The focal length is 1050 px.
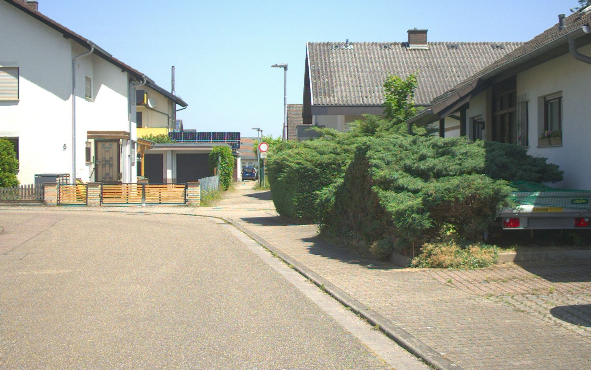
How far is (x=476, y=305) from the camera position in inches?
446

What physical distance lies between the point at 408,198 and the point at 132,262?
4.45 meters

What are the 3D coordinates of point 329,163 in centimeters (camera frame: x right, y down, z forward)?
(89, -43, 2623)

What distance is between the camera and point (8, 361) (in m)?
8.30

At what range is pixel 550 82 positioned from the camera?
21.0m

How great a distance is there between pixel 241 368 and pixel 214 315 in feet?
9.00

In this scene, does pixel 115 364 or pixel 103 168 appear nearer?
pixel 115 364

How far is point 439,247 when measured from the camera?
15.3 metres

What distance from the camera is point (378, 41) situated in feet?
162

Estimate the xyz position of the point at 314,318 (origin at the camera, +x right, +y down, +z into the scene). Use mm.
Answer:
(209, 1388, 10778)

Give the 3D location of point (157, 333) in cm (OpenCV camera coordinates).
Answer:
(-125, 138, 963)

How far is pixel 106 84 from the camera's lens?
4751 centimetres

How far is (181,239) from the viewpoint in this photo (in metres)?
21.7

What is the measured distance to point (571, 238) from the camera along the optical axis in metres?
16.7

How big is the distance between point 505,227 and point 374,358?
7724 mm

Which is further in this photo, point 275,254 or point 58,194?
point 58,194

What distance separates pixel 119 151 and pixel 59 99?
586 centimetres

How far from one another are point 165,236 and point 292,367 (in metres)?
14.7

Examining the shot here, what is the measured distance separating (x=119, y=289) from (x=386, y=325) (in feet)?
13.7

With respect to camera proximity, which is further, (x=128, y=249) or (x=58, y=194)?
(x=58, y=194)

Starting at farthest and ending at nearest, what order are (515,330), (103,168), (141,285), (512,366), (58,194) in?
(103,168)
(58,194)
(141,285)
(515,330)
(512,366)

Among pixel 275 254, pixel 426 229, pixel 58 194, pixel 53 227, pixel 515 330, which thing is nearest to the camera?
pixel 515 330

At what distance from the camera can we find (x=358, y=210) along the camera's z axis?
63.1ft
